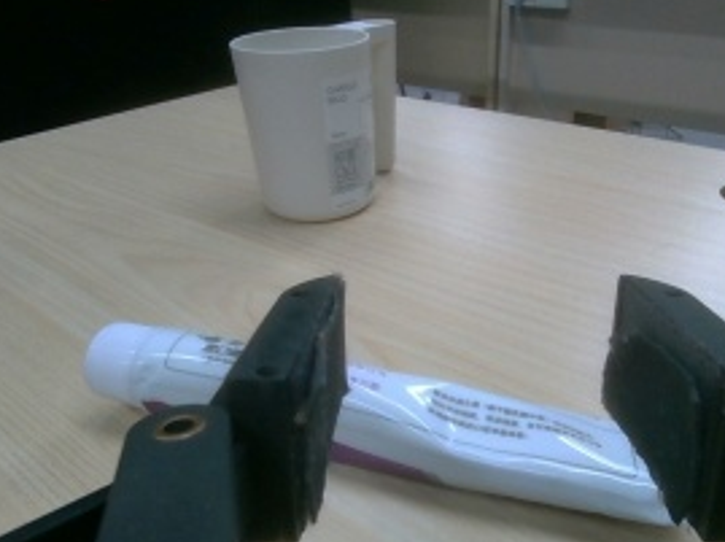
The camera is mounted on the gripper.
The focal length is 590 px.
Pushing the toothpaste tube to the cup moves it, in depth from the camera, farther
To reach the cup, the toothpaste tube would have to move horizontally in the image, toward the left.
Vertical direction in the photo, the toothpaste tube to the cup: up.
